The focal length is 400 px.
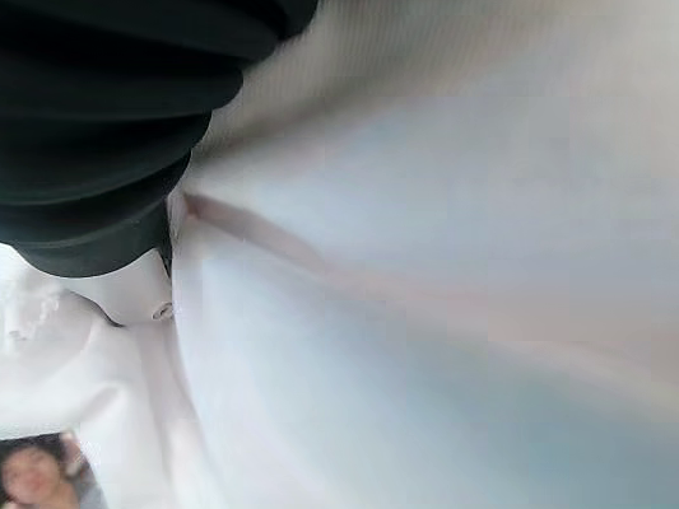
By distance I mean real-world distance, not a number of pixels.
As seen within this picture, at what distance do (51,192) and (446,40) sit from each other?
7.9 cm

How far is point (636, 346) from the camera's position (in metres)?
0.09

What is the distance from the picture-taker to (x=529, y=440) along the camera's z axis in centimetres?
8.4

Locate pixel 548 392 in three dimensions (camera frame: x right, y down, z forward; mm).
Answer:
(41, 27, 84)

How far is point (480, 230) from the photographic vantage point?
3.53 inches

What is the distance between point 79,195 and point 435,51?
0.244 ft

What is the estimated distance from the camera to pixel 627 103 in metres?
0.09

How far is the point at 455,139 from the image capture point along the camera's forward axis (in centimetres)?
9.0

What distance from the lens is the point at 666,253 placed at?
0.08 metres

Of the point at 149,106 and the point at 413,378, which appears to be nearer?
the point at 149,106

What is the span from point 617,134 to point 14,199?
11.3 cm

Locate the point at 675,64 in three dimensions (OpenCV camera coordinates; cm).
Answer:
(6.8, -3.9, 8.8)

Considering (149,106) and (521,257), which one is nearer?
(149,106)

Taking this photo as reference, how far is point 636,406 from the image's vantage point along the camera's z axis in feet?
0.26

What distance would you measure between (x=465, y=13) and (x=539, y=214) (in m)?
0.04

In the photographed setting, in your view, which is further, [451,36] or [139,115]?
[451,36]

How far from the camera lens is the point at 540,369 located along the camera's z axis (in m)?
0.09

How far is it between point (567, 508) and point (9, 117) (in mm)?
114

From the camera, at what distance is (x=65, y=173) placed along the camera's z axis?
0.209ft

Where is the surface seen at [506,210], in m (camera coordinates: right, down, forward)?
(0.035, -0.009, 0.089)

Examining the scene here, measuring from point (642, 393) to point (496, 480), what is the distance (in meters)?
0.03
